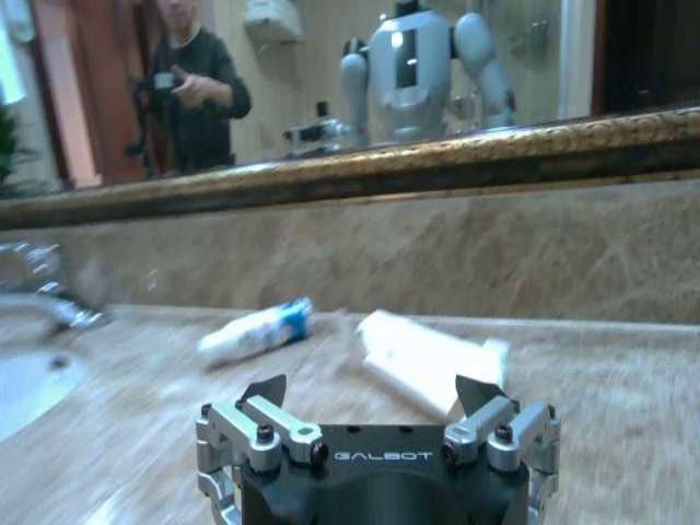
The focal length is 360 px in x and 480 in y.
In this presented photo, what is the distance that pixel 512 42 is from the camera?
244.3 centimetres

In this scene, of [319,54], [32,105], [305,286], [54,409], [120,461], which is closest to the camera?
[120,461]

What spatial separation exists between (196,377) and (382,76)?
1.018 meters

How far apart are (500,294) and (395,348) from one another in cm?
17.0

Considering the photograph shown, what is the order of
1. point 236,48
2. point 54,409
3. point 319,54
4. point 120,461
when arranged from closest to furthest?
point 120,461, point 54,409, point 236,48, point 319,54

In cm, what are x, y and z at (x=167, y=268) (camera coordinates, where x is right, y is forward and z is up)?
(-33.5, 63.7, 0.2)

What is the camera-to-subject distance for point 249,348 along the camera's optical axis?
44.7 cm

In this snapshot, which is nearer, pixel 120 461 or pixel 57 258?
pixel 120 461

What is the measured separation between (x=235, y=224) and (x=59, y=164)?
1582mm

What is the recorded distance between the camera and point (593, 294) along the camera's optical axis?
16.02 inches

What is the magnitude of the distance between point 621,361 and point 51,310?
2.703ft

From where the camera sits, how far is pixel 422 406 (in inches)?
12.70

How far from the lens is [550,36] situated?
91.04 inches

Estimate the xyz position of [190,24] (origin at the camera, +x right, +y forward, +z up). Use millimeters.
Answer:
(-736, 1591, 828)

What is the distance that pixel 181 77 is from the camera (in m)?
1.533

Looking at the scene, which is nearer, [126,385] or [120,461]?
[120,461]

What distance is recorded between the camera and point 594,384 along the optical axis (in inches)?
12.77

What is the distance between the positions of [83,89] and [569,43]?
2795 millimetres

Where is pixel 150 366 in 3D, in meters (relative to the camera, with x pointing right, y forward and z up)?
(-0.271, 0.469, -0.097)

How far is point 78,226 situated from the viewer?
0.712 metres

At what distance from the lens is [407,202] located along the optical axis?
0.471 m

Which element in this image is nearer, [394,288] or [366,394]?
[366,394]

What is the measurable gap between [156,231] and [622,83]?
1450 mm
